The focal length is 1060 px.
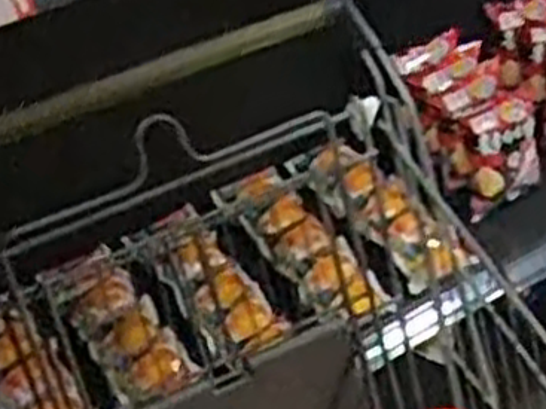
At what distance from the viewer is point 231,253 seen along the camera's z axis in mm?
1354

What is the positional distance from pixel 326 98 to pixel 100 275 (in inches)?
17.33

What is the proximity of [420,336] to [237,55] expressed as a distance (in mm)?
375

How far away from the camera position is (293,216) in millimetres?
1363

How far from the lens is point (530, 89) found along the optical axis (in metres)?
1.45

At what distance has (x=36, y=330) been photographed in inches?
50.28

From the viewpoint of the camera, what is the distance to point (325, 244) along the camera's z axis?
1343 millimetres

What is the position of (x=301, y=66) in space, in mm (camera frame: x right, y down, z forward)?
(27, -134, 1020)

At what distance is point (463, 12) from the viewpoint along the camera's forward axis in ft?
4.31

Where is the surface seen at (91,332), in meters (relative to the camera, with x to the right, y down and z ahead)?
(-0.221, 0.156, 1.294)

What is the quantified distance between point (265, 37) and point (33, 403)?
1.739 feet

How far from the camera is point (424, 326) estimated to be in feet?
3.78

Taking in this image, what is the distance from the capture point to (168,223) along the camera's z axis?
1382 millimetres

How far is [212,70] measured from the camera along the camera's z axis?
1.03 m

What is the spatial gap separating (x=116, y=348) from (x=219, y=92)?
1.291 feet

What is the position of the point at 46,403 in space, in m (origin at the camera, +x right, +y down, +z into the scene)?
(-0.263, 0.232, 1.238)
